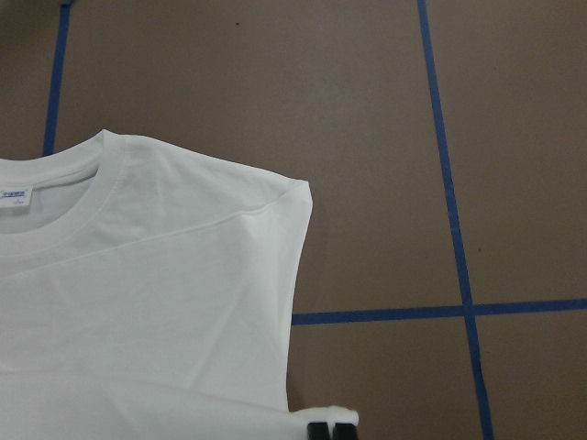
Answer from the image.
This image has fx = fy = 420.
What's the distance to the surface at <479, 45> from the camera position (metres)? Depth: 0.437 metres.
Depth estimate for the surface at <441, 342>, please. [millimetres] The depth is 349 millimetres.
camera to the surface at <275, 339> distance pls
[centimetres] The depth is 33.2 centimetres.
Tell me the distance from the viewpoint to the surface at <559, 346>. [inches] Approximately 14.1 inches.
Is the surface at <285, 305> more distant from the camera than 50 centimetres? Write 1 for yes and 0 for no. 0
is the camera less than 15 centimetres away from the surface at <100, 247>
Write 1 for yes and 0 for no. 0
